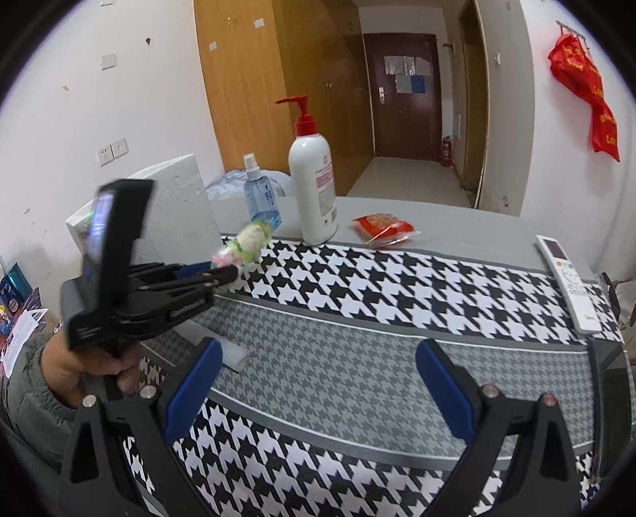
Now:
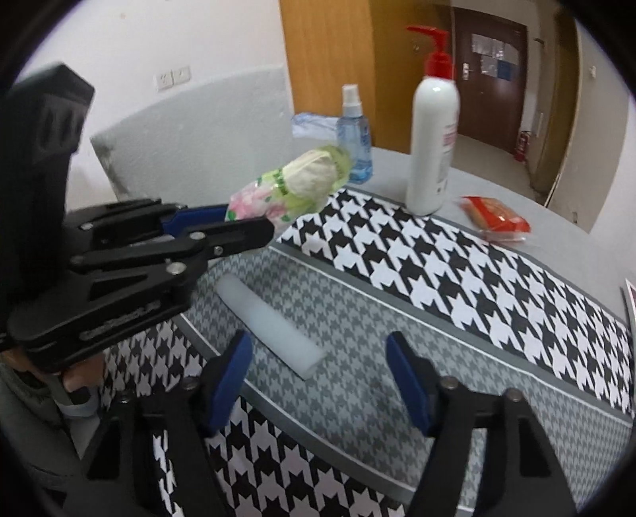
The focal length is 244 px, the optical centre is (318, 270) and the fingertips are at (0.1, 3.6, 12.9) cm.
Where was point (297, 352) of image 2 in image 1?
[229, 354]
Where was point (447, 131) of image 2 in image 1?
[318, 174]
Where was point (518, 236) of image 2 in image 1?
[402, 237]
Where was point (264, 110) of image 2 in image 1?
[185, 192]
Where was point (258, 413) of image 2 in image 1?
[211, 401]
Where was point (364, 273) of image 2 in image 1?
[273, 296]
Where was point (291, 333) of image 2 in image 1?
[226, 345]
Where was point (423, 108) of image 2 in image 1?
[295, 162]
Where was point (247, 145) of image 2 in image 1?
[176, 222]
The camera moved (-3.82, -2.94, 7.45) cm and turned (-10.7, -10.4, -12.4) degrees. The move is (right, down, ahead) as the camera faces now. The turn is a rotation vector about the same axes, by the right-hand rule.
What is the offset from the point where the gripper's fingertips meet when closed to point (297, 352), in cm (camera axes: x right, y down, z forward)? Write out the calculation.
Same point in image 1: (229, 354)
Lens distortion: small
Without the rotation = (229, 354) rotated by (10.7, 10.4, 12.4) degrees = (269, 289)
Disparity in y = 289 - 352 = -63 px
Pixels from centre = 289 - 270 = 19 px
Depth = (focal length × move down - pixels from centre × move ahead) / disparity = (244 × (-2.94) - 19 × 7.45) / (-63) = (-717.36 - 141.55) / (-63) = -858.91 / (-63) = 13.6 cm
Right of the camera ≈ -1.2 cm
Down from the camera ≈ 4.8 cm
From the fingertips = (right, down, depth) - fingertips = (-1.2, 4.8, 13.6) - (0.1, 3.6, 12.9) = (-1.3, 1.2, 0.7) cm
If I closed now, would that point be between the fingertips? maybe
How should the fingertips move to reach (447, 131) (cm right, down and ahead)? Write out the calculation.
Same point in image 1: (318, 174)
Lens distortion: too large to triangulate
Estimated depth ≈ 17.2 cm
Right of the camera ≈ 11.8 cm
Down from the camera ≈ -12.7 cm
From the fingertips = (right, down, depth) - fingertips = (11.8, -12.7, 17.2) - (0.1, 3.6, 12.9) = (11.7, -16.3, 4.3) cm
If I closed now, would that point be between the fingertips? no
